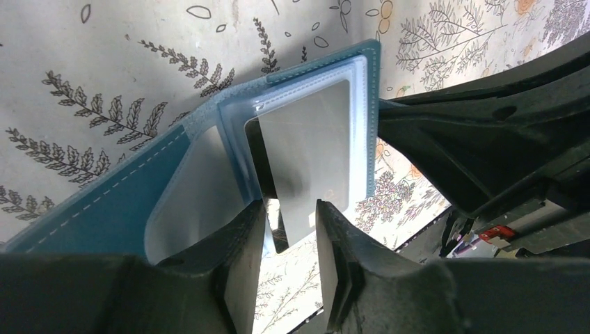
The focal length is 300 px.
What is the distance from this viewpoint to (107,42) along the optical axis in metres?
0.091

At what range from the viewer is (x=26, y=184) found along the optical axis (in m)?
0.093

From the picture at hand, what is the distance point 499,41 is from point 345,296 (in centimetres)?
29.4

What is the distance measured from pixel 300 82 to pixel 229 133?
0.116 feet

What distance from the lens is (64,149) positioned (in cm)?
9.6

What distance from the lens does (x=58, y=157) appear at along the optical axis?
96 millimetres

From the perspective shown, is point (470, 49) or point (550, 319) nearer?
point (550, 319)

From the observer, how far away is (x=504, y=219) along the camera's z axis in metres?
0.133

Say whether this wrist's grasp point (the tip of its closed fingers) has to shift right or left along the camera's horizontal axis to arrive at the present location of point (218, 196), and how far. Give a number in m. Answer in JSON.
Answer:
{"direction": "left", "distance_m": 0.033}

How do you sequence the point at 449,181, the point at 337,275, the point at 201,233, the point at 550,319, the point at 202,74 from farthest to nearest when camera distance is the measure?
the point at 449,181 > the point at 201,233 > the point at 202,74 > the point at 337,275 > the point at 550,319

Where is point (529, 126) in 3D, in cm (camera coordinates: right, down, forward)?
(8.9, -1.7, 11.3)

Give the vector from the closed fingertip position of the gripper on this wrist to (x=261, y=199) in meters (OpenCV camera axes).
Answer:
(-0.014, -0.005, -0.010)

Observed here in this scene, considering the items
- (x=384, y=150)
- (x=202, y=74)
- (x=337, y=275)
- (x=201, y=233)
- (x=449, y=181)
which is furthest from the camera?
(x=384, y=150)

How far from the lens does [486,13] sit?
22.8 cm

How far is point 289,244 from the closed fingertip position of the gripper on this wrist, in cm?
2.9

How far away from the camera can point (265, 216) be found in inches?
5.86

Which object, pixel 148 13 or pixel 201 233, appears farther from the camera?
pixel 201 233

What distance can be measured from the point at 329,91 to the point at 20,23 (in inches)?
4.01

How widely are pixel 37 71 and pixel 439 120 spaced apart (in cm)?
15.3

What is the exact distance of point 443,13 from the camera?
0.193 metres

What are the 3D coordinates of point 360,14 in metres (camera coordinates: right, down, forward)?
(0.032, -0.078, 0.149)

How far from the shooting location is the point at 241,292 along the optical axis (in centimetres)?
8.5

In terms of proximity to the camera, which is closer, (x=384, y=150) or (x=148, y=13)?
(x=148, y=13)

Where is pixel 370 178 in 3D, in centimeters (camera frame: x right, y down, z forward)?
(4.4, 0.5, 17.7)

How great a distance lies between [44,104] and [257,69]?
0.074 m

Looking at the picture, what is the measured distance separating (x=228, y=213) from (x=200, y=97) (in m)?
0.056

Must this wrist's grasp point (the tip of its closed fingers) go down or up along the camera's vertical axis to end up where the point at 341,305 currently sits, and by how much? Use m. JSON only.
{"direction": "down", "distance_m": 0.017}
